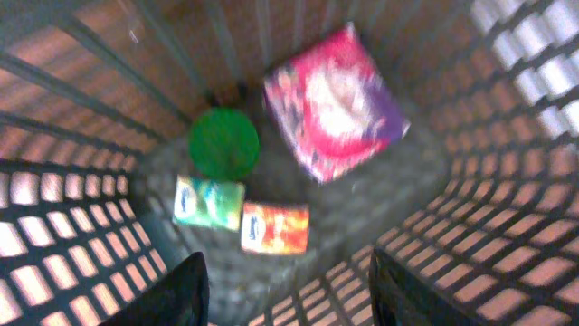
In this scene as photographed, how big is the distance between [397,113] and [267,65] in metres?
0.151

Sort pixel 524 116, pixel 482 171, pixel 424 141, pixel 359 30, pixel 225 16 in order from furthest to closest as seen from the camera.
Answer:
pixel 424 141 > pixel 359 30 > pixel 482 171 > pixel 524 116 > pixel 225 16

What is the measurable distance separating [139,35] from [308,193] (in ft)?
0.798

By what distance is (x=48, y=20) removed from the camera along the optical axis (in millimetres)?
142

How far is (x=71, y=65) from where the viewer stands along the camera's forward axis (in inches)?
6.77

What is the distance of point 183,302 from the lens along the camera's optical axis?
0.078m

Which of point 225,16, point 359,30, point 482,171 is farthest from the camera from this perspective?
point 359,30

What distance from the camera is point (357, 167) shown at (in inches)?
14.40

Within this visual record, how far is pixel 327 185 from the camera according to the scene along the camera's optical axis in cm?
36.2

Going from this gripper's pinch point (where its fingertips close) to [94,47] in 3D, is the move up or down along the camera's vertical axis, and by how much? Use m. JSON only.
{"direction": "up", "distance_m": 0.101}

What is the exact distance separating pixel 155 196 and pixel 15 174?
0.143m

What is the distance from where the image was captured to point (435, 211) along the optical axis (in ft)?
1.082

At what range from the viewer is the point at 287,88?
31.5 centimetres

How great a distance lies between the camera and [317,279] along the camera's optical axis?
1.090ft

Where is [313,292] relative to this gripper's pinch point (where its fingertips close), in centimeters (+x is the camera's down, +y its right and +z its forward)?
(10.3, 2.4, 21.7)

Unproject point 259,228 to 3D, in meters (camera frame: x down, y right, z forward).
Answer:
(0.076, -0.038, 0.346)

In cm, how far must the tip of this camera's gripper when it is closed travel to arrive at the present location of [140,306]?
4.5

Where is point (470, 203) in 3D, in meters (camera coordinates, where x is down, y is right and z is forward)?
(0.041, 0.186, 0.301)

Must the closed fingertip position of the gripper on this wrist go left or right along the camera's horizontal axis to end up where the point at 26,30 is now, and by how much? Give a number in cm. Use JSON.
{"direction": "left", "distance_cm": 12.7}

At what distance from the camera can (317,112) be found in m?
0.313

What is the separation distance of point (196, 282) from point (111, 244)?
246 mm

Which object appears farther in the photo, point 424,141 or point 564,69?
point 424,141

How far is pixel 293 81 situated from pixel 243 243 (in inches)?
7.60

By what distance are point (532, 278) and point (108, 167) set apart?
0.369 meters

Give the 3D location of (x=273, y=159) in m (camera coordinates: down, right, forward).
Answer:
(-0.005, -0.022, 0.360)

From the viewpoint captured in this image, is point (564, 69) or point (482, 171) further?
point (482, 171)

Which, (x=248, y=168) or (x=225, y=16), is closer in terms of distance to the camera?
(x=225, y=16)
